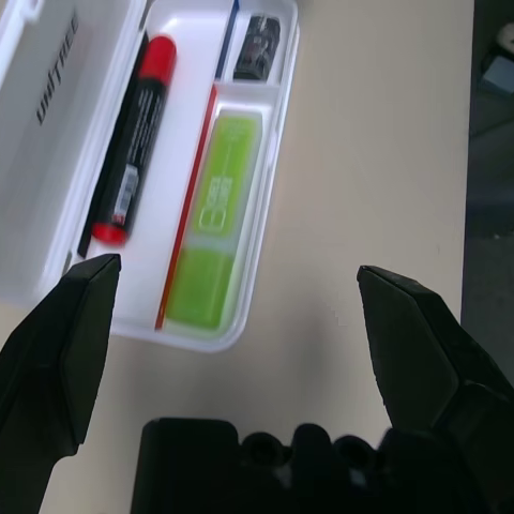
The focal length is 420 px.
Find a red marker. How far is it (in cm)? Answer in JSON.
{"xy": [133, 145], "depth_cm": 21.6}
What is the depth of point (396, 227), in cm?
19.3
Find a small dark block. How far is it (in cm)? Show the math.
Position in the image: (259, 50)
Edge pixels: (242, 45), (274, 55)
Apparent size = sqrt((274 - 242)^2 + (55 - 45)^2) = 34 px
True size ≈ 1.8 cm
Distance = focal length * true size / apparent size = 420 * 1.8 / 34 = 22.2 cm
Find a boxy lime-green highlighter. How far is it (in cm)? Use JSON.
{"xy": [218, 220], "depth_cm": 19.8}
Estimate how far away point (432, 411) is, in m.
0.08
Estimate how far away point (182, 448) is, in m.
0.06
